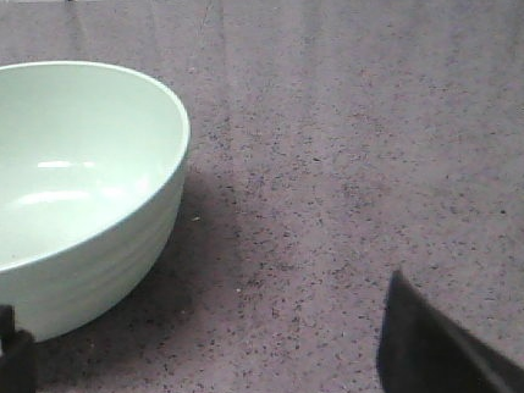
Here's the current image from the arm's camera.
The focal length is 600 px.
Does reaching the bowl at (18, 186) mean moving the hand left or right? left
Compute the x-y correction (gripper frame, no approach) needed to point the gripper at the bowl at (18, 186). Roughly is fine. 120 mm left / 75 mm down
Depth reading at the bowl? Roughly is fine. 404 mm
